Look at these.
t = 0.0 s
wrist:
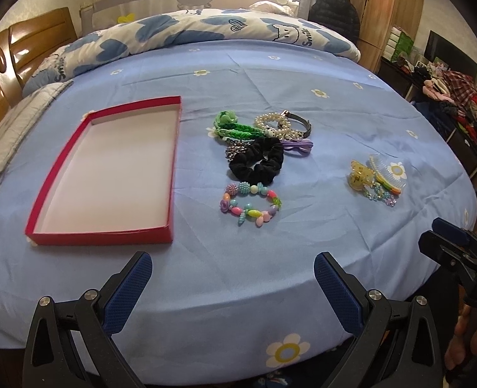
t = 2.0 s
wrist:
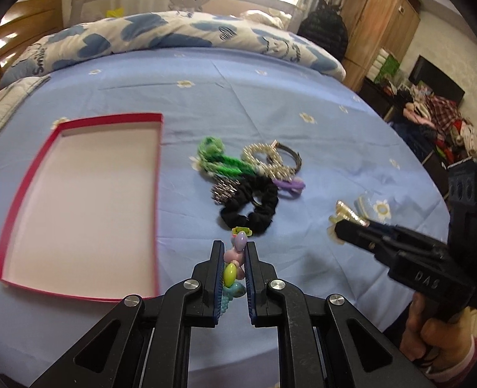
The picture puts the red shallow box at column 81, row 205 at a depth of 7.0 inches.
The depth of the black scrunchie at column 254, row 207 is 9.0 inches.
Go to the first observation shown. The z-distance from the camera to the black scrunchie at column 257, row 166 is 9.0 inches.
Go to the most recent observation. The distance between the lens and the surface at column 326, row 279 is 7.5 inches.
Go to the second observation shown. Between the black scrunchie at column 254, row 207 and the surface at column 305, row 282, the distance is 4.1 inches.
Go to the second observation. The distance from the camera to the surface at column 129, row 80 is 15.5 inches.
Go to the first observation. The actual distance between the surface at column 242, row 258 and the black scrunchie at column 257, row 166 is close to 4.3 inches.
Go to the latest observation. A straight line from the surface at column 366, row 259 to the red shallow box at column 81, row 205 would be 15.0 inches long.
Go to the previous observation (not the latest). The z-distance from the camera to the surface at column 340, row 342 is 5.5 inches.
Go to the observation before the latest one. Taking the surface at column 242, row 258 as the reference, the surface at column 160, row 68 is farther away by 12.3 inches.
